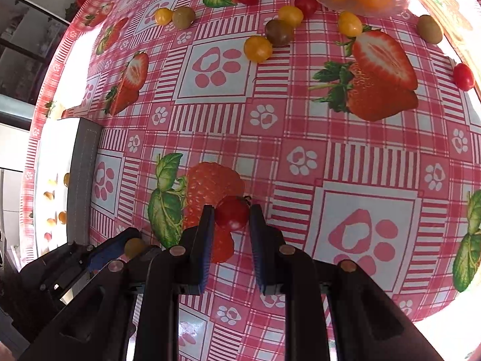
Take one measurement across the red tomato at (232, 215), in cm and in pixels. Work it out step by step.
Physical size ≈ 2.2 cm
Endpoints: (232, 195), (232, 230)
Size in pixels = 230 - 195 = 35 px
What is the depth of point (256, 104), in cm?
14.3
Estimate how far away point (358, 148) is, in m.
0.110
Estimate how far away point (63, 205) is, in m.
0.244
